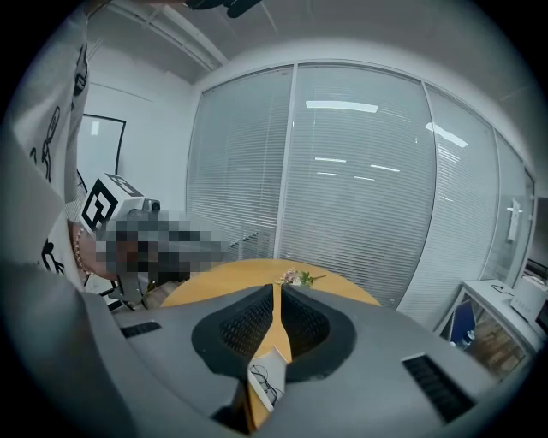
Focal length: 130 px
### Depth to point column 240, row 139, please.
1: 45 cm
2: 148 cm
3: 66 cm
4: 99 cm
4: 99 cm

### Who is nearer to the camera, point column 186, row 201 or point column 320, row 121?
1: point column 186, row 201
2: point column 320, row 121
2: point column 320, row 121

### How far into the scene is point column 390, row 245, counting from the camera?
1: 172 cm
2: 70 cm
3: 110 cm
4: 45 cm
2: 70 cm

### What margin of depth does point column 223, row 223 have over point column 310, row 261?
1: 63 cm
2: 24 cm
3: 39 cm
2: 24 cm

### distance from camera to point column 193, row 175?
1: 228 cm
2: 66 cm
3: 35 cm
4: 122 cm
4: 122 cm

